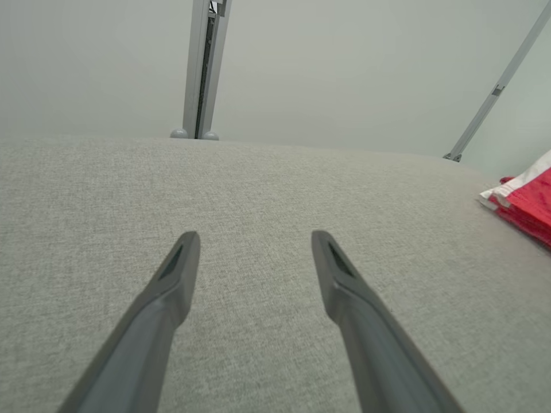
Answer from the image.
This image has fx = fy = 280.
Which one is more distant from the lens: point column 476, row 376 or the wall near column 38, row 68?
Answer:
The wall near column 38, row 68
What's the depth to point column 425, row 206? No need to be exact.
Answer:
Roughly 303 millimetres
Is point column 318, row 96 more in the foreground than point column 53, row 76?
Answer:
No
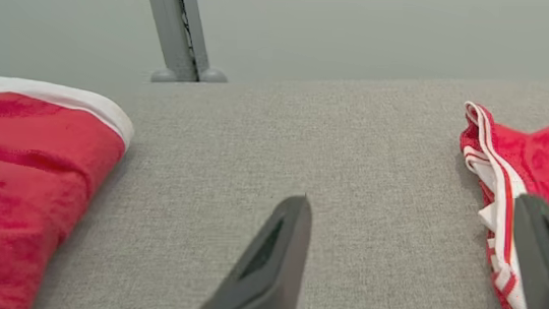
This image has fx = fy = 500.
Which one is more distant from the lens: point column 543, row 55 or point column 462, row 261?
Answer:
Point column 543, row 55
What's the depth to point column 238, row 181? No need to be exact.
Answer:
Roughly 311 millimetres
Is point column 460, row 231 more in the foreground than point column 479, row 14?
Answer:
Yes
